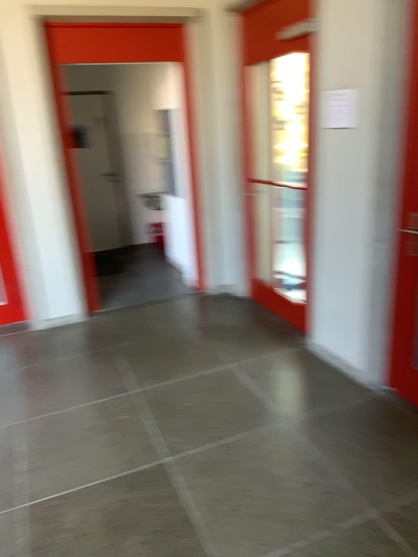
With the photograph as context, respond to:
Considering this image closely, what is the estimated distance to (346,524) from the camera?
185cm

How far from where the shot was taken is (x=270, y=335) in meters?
3.49

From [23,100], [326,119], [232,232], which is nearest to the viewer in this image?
[326,119]

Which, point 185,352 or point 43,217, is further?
point 43,217

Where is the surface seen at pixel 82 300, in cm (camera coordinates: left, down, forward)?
(112, 25, 413)

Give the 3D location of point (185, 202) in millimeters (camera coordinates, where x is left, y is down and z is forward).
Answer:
(215, -654, 4309)

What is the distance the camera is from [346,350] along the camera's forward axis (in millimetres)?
2824

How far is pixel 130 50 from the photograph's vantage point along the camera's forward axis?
377cm

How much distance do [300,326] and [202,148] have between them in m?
1.86

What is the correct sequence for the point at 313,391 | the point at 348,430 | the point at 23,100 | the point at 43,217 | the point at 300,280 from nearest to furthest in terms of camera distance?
1. the point at 348,430
2. the point at 313,391
3. the point at 300,280
4. the point at 23,100
5. the point at 43,217

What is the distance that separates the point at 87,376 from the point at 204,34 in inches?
112

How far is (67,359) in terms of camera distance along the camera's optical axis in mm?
3332

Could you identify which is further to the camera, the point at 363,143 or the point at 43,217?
the point at 43,217

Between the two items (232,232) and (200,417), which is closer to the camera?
(200,417)

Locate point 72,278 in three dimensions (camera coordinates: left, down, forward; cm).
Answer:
(121, 5, 409)

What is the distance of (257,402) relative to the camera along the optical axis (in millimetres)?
2684

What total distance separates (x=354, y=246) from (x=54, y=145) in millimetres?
2511

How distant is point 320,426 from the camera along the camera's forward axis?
2434 mm

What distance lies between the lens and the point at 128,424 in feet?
8.40

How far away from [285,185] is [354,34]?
1.05m

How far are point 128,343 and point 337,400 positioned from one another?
5.31 feet

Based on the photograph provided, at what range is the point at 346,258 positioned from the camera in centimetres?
266

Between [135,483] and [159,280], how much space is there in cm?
289
